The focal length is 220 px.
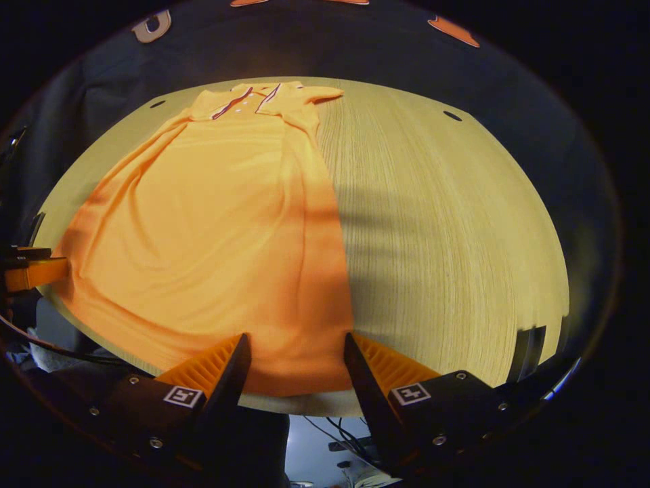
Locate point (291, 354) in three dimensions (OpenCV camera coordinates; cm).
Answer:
(-1.9, 8.2, 12.4)

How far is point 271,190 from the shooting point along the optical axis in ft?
0.616

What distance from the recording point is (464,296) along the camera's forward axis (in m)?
0.159

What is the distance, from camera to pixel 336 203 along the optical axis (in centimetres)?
19.1

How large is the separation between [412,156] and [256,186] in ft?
0.668

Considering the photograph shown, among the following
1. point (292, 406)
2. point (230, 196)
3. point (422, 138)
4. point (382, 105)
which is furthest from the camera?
point (382, 105)

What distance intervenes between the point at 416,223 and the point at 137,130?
564 mm

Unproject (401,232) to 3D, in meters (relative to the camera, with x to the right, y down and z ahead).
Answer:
(0.068, -0.011, 0.184)

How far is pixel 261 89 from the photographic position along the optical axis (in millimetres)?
359

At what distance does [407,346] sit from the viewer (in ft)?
0.445

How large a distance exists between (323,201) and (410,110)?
38.2 cm

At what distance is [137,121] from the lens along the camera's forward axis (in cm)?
31.1

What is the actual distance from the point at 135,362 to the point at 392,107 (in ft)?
1.918

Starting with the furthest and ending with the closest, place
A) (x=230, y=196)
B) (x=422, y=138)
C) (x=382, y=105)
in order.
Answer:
(x=382, y=105), (x=422, y=138), (x=230, y=196)

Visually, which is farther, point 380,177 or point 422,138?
point 422,138

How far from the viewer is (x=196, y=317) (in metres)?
0.125

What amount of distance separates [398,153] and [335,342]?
254 mm

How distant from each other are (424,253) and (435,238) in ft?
0.077

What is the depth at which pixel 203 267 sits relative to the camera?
0.145 m

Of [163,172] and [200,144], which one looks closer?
[163,172]

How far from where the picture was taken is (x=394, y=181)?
0.713ft

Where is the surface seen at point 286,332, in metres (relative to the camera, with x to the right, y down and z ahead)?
(-0.024, 0.066, 0.131)

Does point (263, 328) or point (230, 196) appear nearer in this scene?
point (263, 328)
